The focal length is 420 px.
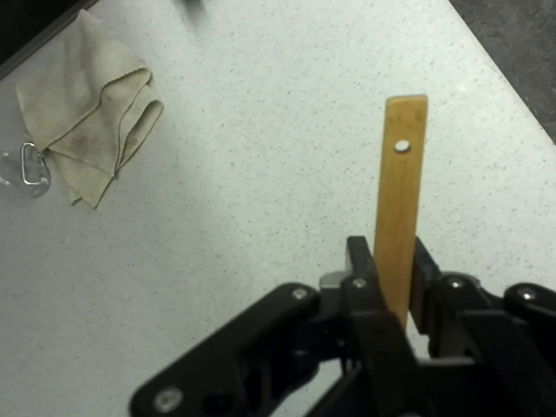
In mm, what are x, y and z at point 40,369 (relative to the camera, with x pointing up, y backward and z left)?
(-160, -437, 235)

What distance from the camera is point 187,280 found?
38.4 cm

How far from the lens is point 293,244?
347mm

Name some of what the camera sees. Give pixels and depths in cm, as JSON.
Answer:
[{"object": "counter", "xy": [266, 161], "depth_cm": 37.3}]

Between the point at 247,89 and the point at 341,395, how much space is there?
13.55 inches

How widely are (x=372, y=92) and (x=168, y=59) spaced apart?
21.8 centimetres

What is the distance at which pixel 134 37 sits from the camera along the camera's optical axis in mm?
465

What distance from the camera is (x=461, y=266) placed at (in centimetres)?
29.0

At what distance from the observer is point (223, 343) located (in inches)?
3.97

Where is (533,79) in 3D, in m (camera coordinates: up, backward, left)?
(0.322, -1.022, -0.634)

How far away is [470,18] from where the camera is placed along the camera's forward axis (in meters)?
1.111

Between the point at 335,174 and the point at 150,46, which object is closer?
the point at 335,174

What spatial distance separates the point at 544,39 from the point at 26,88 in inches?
44.18

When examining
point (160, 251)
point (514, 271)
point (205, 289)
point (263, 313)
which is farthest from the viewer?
point (160, 251)

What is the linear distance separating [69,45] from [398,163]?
46.5 cm

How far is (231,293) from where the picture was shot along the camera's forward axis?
36.3 centimetres

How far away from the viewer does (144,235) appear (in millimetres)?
413

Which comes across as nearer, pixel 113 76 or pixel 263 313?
pixel 263 313
